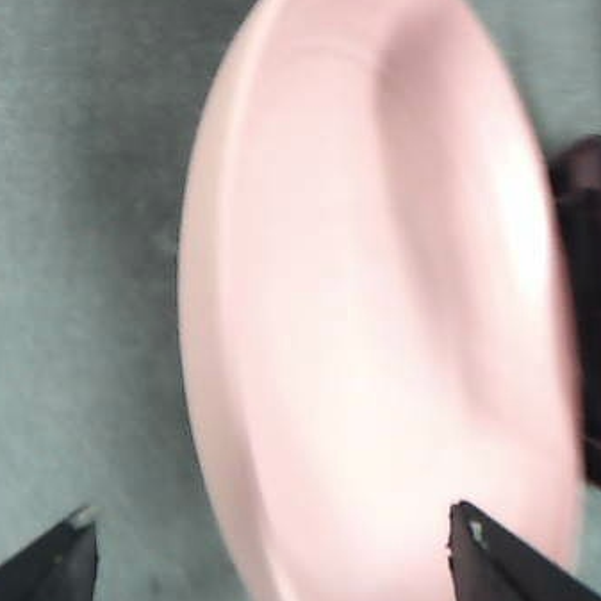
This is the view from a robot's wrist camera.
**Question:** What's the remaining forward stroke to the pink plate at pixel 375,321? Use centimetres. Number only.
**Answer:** 13.9

